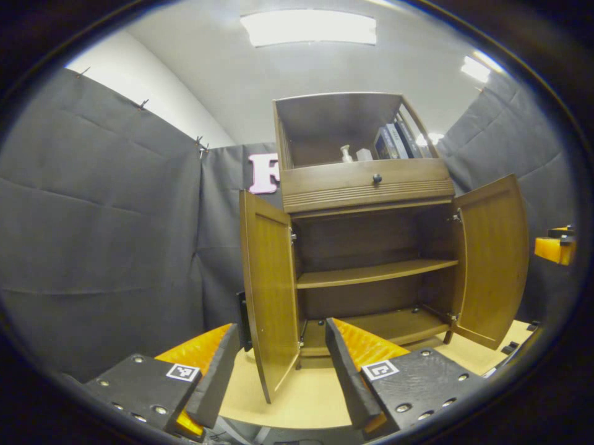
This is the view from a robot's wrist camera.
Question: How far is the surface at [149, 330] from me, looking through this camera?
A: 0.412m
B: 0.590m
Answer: B

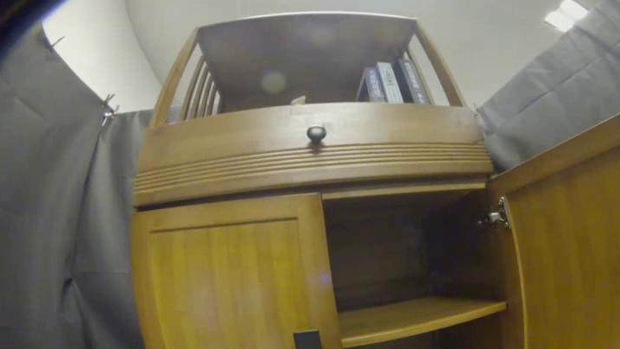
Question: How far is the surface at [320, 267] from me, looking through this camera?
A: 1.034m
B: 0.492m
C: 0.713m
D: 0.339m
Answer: D

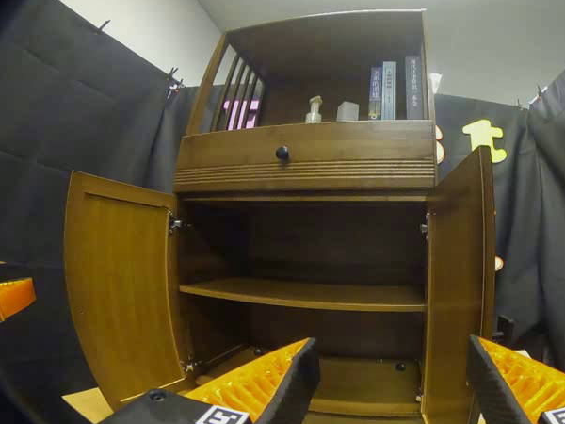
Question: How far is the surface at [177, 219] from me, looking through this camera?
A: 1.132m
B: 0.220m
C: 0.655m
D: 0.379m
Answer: C

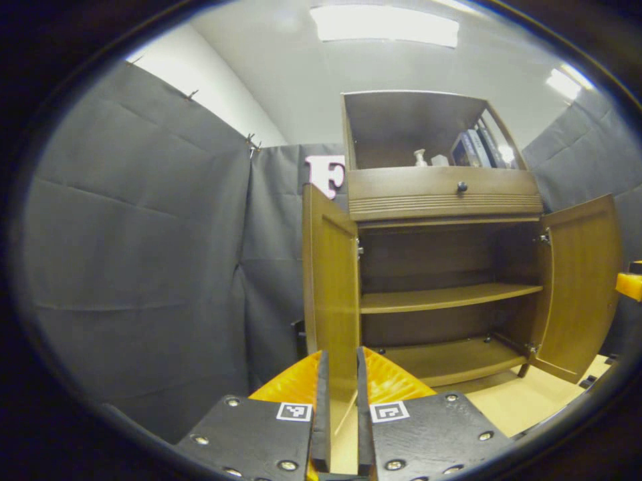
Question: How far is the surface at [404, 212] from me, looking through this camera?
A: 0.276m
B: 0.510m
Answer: B

